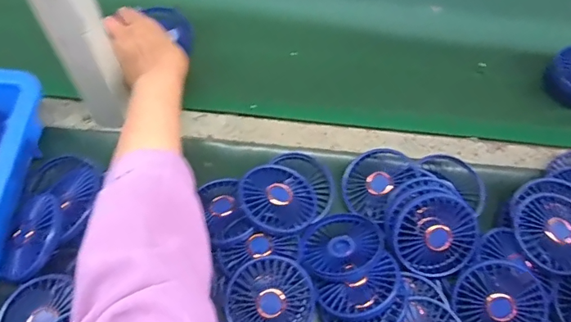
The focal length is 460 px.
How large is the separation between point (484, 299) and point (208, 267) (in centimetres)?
28.9

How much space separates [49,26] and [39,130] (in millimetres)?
169

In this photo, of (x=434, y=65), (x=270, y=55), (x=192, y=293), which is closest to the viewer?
(x=192, y=293)

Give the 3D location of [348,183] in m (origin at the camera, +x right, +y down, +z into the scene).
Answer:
(0.073, 0.025, 0.541)

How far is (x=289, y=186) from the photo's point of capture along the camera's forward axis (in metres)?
0.535

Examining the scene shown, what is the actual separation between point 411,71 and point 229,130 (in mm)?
297

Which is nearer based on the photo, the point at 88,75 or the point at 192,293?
the point at 192,293

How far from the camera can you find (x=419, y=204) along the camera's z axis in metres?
0.481

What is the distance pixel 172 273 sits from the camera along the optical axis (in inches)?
11.73

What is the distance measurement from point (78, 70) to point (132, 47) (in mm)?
67

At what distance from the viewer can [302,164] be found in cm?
54.9

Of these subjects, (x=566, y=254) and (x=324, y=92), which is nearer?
(x=566, y=254)

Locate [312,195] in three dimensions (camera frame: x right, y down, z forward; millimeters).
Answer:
(31, 39, 537)

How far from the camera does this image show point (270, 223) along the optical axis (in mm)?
486

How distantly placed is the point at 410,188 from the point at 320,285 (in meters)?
0.140

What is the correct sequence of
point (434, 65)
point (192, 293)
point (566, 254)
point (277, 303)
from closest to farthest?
1. point (192, 293)
2. point (277, 303)
3. point (566, 254)
4. point (434, 65)

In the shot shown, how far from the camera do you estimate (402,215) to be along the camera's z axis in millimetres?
479

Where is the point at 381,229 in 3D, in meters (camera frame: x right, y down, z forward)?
(0.103, 0.073, 0.500)

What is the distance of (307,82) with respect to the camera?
64.0cm

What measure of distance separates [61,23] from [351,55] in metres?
0.389

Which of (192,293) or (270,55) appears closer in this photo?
(192,293)

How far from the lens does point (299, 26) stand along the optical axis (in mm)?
647

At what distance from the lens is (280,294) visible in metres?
0.454
